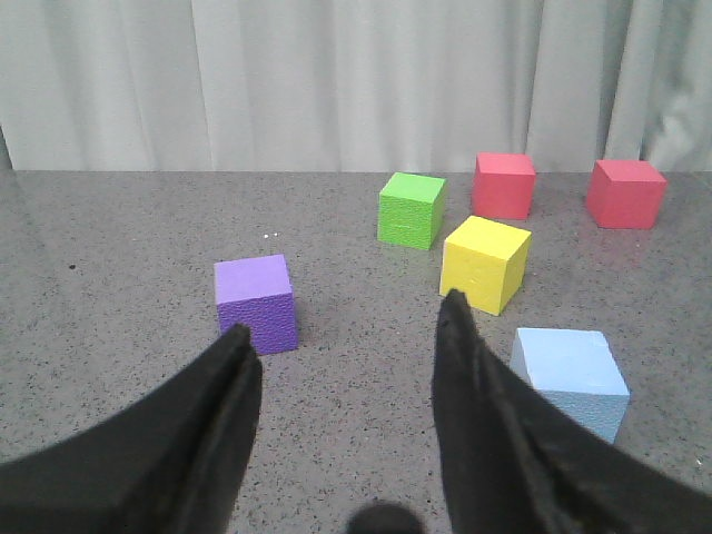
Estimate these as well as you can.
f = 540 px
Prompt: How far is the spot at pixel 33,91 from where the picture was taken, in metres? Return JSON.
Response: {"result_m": 0.741}

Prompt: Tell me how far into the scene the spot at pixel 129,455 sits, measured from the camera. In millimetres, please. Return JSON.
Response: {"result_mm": 67}

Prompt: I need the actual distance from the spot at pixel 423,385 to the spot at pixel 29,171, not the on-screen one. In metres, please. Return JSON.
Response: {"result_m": 0.670}

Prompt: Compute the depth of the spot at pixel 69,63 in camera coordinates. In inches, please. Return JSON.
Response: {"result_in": 28.5}

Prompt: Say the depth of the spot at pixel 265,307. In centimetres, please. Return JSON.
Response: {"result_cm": 43.7}

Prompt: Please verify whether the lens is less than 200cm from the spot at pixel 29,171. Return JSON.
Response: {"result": true}

